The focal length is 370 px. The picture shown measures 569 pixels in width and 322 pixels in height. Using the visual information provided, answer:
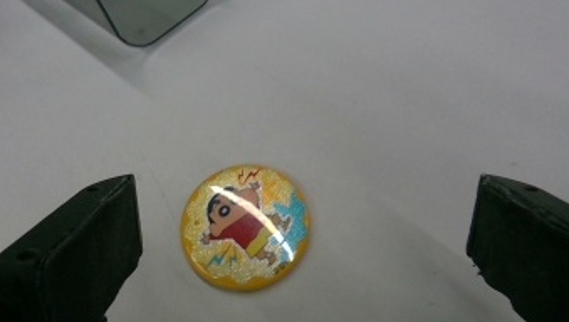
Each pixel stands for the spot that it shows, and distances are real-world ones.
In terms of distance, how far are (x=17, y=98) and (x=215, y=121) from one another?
3.91 inches

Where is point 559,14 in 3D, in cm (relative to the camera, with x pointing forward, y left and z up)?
(16.7, -12.3, 6.6)

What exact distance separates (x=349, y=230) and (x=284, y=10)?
0.117 metres

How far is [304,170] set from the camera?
136 millimetres

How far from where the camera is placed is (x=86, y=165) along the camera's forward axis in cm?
14.4

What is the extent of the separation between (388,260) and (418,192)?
0.027 metres

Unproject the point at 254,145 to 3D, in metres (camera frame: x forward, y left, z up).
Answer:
(0.143, 0.012, 0.006)

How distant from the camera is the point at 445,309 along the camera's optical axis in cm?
10.9

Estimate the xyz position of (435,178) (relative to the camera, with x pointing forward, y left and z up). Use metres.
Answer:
(0.131, -0.053, -0.006)

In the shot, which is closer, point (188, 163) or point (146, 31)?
point (188, 163)

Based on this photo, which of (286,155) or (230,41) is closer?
(286,155)

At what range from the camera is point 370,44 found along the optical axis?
166mm

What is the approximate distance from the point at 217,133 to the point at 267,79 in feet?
0.111

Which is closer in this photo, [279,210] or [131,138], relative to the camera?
[279,210]

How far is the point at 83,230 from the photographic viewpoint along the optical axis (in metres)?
0.065

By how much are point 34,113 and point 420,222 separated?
168mm

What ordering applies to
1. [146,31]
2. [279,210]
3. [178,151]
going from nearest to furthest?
1. [279,210]
2. [178,151]
3. [146,31]

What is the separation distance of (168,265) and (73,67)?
0.379 feet

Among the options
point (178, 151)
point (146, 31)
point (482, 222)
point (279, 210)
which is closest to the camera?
point (482, 222)

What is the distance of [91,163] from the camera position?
0.473 feet

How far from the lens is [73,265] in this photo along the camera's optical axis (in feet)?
0.202

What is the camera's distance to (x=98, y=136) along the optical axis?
0.151 meters

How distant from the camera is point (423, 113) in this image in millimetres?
145
